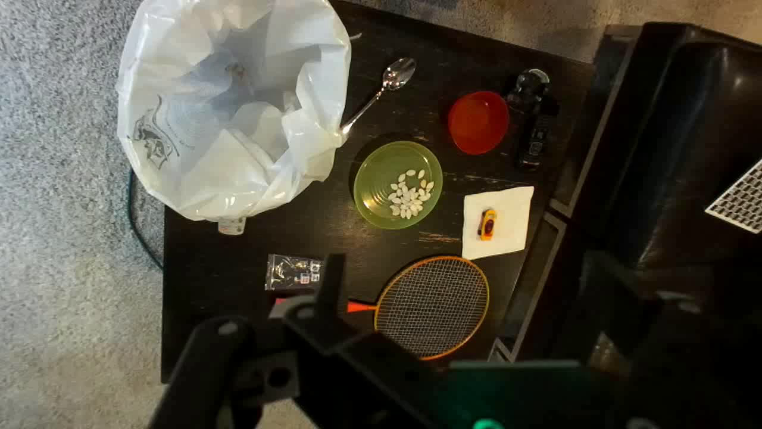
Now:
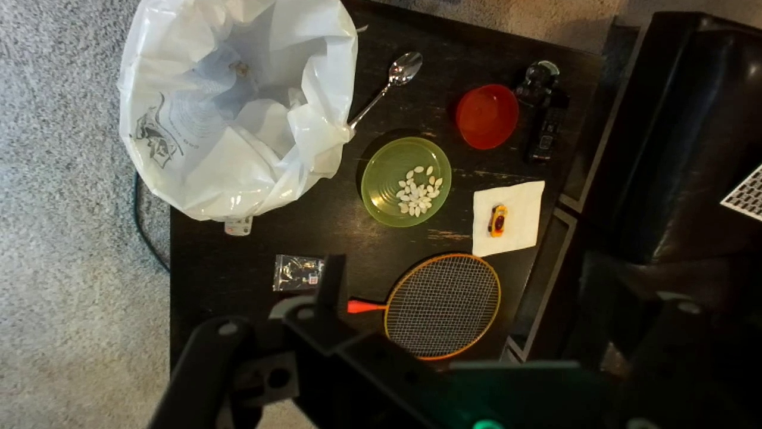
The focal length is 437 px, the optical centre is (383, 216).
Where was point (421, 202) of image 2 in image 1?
[412, 205]
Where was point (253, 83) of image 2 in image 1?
[249, 85]
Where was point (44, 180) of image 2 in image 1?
[38, 175]
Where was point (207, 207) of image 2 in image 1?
[202, 207]
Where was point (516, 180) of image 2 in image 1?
[506, 185]
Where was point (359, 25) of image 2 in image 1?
[354, 33]
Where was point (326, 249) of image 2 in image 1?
[318, 249]
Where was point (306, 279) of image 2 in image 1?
[297, 278]
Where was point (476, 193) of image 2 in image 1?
[467, 197]
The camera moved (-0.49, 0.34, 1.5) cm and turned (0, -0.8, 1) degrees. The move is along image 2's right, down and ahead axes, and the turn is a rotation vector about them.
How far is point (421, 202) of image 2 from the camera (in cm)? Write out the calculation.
Same point in image 1: (412, 205)
Lens distortion: small
Without the rotation = (412, 205) rotated by (0, 0.8, -1) degrees = (418, 204)
Disparity in x = 418 − 421 = -3 px, too small to triangulate
Depth by eye ≈ 89.2 cm
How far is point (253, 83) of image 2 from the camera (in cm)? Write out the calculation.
Same point in image 1: (249, 85)
Lens distortion: small
Without the rotation = (249, 85) rotated by (0, 0.8, -1) degrees = (253, 88)
Disparity in y = 88 − 83 = 5 px, too small to triangulate
Depth by eye ≈ 67.3 cm
